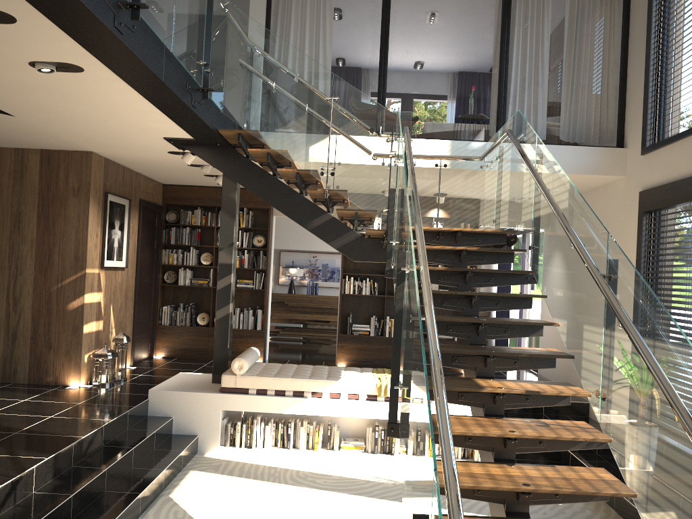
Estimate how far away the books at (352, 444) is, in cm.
657.1
